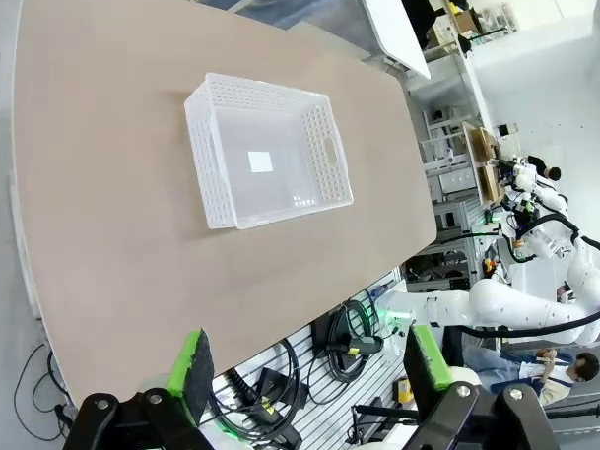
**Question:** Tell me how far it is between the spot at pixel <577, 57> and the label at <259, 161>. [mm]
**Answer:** Looks like 4761 millimetres.

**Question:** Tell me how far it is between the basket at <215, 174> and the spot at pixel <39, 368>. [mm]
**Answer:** Looks like 1008 millimetres.

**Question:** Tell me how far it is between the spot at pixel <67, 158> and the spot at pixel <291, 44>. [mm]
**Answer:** Looks like 541 millimetres.

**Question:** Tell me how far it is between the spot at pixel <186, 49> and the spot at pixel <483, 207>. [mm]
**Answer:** Looks like 2327 millimetres.

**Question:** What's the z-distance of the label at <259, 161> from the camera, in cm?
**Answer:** Estimated at 58.8 centimetres.

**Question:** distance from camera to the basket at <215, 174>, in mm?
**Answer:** Close to 447 millimetres.

